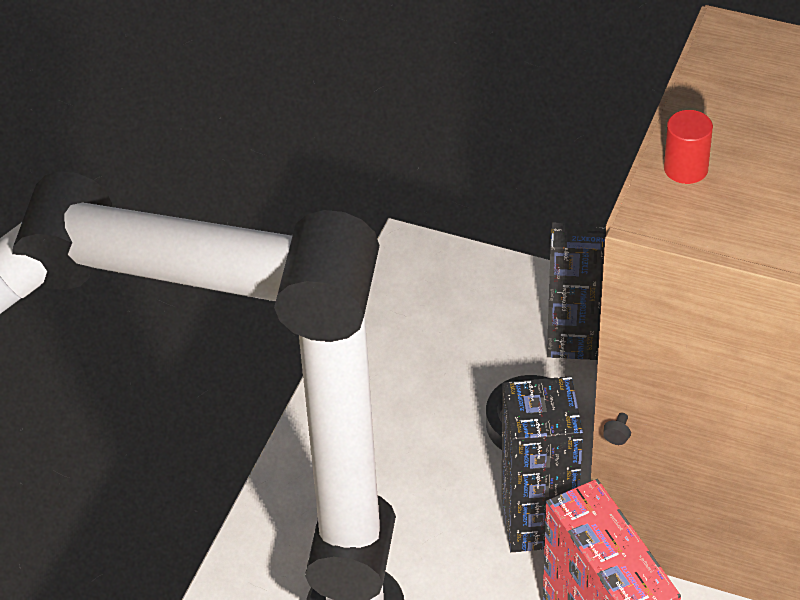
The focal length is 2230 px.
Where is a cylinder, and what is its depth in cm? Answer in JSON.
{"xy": [688, 146], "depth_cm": 202.4}
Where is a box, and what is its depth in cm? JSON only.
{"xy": [575, 290], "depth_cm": 247.7}
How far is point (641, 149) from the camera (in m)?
2.09
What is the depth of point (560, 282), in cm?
246.9
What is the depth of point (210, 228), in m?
2.01
